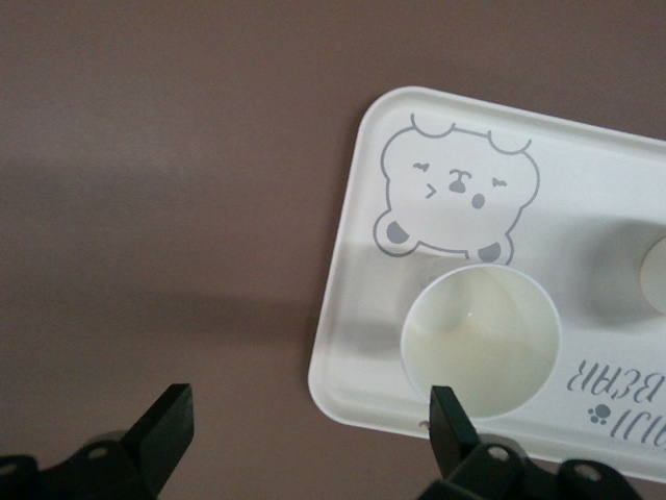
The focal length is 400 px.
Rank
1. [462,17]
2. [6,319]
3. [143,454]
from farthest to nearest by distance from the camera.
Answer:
1. [6,319]
2. [462,17]
3. [143,454]

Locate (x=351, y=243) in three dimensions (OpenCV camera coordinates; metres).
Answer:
(0.010, -0.007, 0.264)

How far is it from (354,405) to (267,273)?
0.109 m

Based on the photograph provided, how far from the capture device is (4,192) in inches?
10.27

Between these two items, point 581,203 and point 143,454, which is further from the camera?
point 581,203

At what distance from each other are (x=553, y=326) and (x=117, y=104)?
0.939 feet

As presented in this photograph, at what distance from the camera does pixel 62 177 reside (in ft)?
0.851

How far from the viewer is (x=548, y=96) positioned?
253 millimetres

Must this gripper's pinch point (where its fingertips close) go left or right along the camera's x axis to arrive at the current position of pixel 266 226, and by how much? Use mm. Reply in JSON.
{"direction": "left", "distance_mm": 35}

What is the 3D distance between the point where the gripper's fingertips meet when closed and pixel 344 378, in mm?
116

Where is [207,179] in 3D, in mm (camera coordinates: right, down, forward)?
(-83, -48, 260)

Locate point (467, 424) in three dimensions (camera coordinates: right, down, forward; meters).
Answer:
(0.039, 0.051, 0.120)

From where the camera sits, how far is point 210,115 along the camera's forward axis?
10.01 inches

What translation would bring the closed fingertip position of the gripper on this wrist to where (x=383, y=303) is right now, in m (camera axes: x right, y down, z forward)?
(0.042, -0.029, 0.106)

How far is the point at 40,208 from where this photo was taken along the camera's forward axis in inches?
10.33

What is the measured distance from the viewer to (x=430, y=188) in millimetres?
259

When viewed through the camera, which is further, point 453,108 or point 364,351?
point 364,351

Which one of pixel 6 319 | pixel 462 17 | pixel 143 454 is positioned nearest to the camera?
pixel 143 454

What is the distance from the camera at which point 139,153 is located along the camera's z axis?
258mm

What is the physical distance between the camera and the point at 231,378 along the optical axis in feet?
0.920

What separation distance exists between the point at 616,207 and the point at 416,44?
6.57 inches

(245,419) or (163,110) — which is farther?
(245,419)

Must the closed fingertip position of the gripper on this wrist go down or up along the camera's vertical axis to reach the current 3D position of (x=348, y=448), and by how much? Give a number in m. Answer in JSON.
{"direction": "down", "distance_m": 0.077}

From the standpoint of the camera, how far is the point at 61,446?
0.288 meters

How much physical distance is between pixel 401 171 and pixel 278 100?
8.9cm

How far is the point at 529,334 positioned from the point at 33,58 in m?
0.341

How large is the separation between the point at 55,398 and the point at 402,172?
0.939ft
